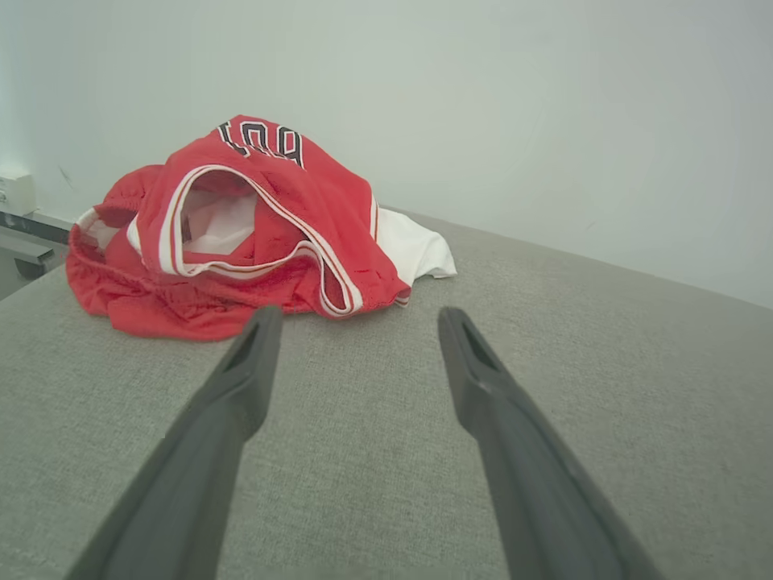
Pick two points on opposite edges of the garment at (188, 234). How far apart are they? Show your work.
Real size ≈ 24.9 cm
Edges: (69, 255), (376, 202)
Size in the image = √((376 − 69)² + (255 − 202)²) = 312 px
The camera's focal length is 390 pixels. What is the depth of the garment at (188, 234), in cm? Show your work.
Distance = focal length × real size ÷ size in the image = 390 × 24.9 ÷ 312 = 31.1 cm
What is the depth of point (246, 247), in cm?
28.1
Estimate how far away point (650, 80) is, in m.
0.562
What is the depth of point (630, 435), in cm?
25.0
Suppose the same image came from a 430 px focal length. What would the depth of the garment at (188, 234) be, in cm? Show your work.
Distance = focal length × real size ÷ size in the image = 430 × 24.9 ÷ 312 = 34.3 cm
